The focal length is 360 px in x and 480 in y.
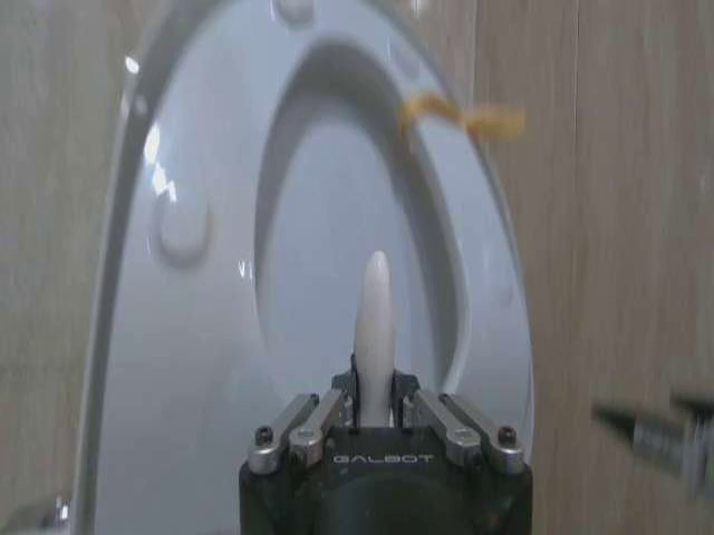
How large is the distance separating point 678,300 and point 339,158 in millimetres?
542

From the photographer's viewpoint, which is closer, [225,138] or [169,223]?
[169,223]

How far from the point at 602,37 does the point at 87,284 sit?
89.7cm

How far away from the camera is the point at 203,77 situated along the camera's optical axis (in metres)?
0.27

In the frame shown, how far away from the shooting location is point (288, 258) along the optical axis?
329 millimetres

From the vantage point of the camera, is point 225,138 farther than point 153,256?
Yes

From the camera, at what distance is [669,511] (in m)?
0.54

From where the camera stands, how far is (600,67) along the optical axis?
25.78 inches

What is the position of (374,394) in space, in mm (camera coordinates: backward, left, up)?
(-185, -8, -46)

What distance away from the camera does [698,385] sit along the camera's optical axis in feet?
1.70

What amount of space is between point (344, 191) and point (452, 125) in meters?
0.14

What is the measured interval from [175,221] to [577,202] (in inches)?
27.49

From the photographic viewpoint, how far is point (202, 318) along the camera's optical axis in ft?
0.73

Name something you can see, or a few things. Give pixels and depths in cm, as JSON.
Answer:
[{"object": "handle", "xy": [374, 323], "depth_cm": 18.8}, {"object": "lid", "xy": [190, 334], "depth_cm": 21.8}]

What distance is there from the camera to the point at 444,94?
1.388 ft

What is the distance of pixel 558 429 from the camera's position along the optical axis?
2.234 ft

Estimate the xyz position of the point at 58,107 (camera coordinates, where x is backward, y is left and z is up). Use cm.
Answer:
(-48.3, 39.9, 16.6)

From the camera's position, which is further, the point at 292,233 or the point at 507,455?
the point at 292,233
